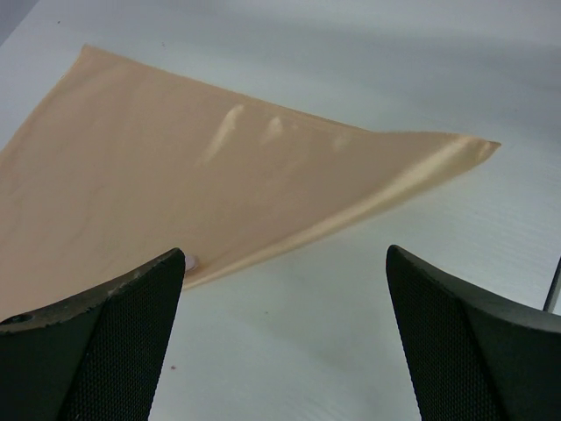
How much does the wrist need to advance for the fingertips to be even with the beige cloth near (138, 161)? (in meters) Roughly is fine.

0.18 meters.

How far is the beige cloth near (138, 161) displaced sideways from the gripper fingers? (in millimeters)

143 millimeters to the left.

